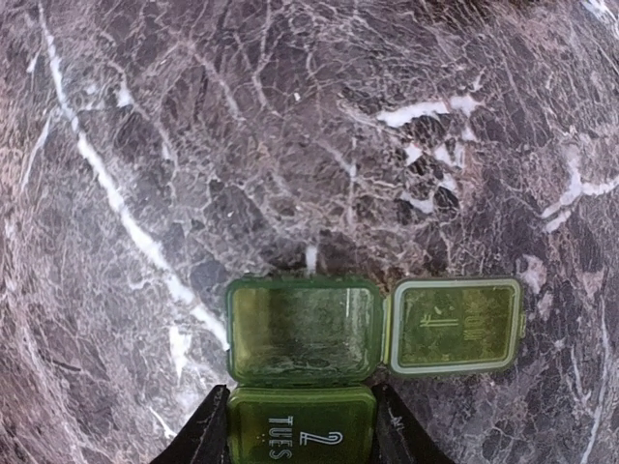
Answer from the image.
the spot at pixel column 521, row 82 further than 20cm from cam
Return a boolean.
false

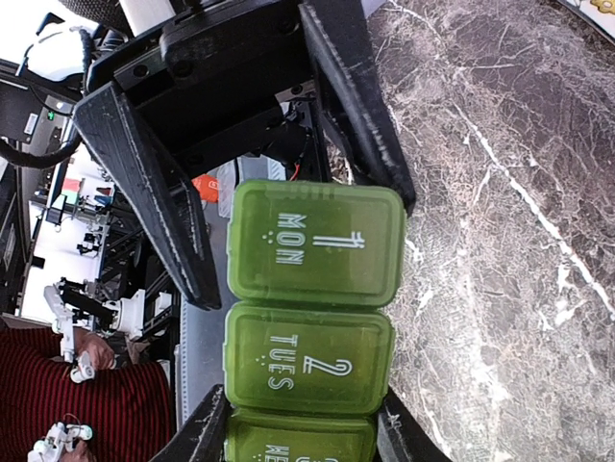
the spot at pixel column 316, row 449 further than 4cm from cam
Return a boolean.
true

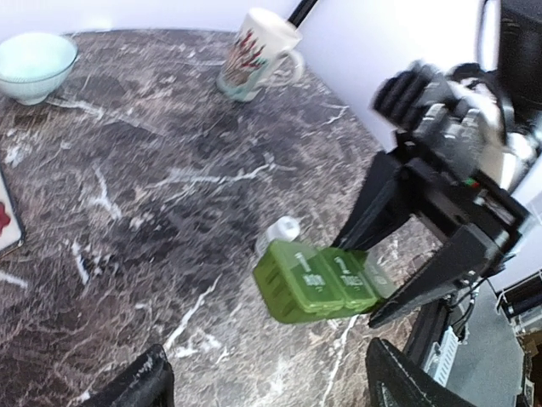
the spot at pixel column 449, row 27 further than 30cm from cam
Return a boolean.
true

